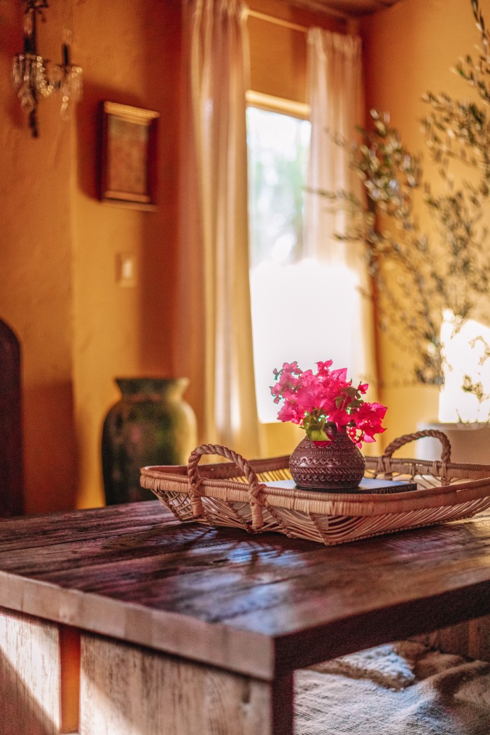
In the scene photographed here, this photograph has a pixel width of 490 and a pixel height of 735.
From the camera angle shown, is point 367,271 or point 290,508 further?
point 367,271

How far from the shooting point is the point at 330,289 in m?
4.82

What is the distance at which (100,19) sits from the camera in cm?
393

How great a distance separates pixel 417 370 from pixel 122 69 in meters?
2.06

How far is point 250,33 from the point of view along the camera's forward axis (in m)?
4.54

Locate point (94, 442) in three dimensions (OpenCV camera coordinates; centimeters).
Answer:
(-68, 34, 384)

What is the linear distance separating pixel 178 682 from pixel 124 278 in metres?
2.97

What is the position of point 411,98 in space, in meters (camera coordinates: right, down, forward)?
(0.95, -1.53, 4.82)

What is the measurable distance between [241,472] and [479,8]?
3.24 m

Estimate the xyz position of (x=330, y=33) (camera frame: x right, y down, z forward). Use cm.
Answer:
(49, -191, 484)

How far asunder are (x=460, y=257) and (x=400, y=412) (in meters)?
1.00

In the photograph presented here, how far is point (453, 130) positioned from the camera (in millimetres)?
3980

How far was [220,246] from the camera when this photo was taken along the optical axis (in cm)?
418

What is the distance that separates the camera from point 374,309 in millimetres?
5066

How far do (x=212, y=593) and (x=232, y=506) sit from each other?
0.54 meters

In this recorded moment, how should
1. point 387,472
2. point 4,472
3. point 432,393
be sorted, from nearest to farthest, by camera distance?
point 387,472 → point 4,472 → point 432,393

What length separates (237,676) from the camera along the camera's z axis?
1121 millimetres

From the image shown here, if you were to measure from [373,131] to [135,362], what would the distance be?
213cm

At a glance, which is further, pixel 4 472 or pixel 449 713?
pixel 4 472

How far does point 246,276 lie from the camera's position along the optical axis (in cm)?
425

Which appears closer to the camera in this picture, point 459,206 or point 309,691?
point 309,691

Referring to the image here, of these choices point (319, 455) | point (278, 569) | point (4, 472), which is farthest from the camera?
point (4, 472)

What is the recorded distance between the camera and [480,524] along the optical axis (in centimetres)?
198
